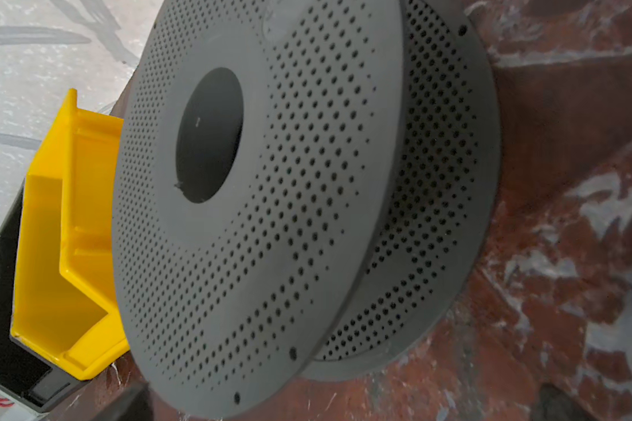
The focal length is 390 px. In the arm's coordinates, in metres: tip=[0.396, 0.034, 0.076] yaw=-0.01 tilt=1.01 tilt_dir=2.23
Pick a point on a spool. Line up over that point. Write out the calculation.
Spool: pixel (306, 131)
Where the gripper would land: (462, 362)
Offset right in the image ≈ -0.013 m
Offset up in the image ≈ 0.069 m
Image right, in the arm's axes = (cos(yaw), sin(yaw)) = (cos(-0.01), sin(-0.01)) = (1.000, -0.010)
Image up, in the arm's axes = (-sin(yaw), cos(yaw)) = (0.010, 1.000)
Move = offset right · image right + offset up · image up = -0.013 · (1.000, -0.010) + 0.069 · (0.010, 1.000) = (-0.012, 0.069) m
Goal = tip + move = (0.396, 0.034) + (-0.012, 0.069) = (0.384, 0.103) m
Distance to move = √((-0.012)² + 0.069²) = 0.070 m
Already lined up (within 0.02 m)? 0.070 ≥ 0.02, so no
